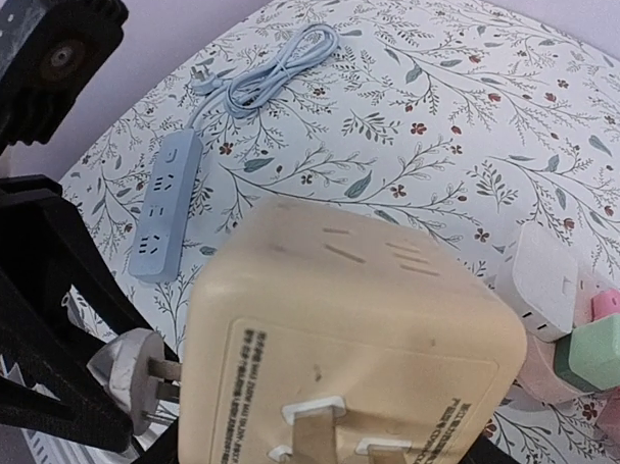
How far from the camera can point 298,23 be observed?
476 mm

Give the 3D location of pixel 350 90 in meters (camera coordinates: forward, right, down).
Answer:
(0.376, 0.047, -0.163)

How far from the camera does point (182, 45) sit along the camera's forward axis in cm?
52.1

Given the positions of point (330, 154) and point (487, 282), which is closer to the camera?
point (487, 282)

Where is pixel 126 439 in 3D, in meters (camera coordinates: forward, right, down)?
(0.073, -0.049, 0.055)

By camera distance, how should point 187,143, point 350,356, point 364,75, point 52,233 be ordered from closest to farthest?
point 350,356 → point 52,233 → point 187,143 → point 364,75

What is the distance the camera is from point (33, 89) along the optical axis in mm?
72

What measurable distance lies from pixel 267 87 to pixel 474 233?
27.6cm

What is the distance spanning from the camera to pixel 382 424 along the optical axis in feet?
0.173

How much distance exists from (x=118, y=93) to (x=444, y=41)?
0.503m

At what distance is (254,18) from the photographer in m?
0.517

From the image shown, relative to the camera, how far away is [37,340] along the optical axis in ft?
0.220

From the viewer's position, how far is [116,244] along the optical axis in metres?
0.347

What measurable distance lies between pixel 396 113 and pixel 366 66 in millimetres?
95

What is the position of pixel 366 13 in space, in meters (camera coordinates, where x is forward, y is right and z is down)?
(0.456, 0.085, -0.334)

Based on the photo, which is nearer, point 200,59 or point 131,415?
point 131,415

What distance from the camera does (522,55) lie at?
353 millimetres

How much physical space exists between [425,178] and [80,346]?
288mm

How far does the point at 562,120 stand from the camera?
29.7cm

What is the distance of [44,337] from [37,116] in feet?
0.214

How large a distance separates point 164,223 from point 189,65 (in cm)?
31.6

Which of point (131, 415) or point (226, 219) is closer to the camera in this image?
point (131, 415)

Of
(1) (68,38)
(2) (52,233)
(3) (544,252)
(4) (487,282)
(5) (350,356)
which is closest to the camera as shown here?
(5) (350,356)
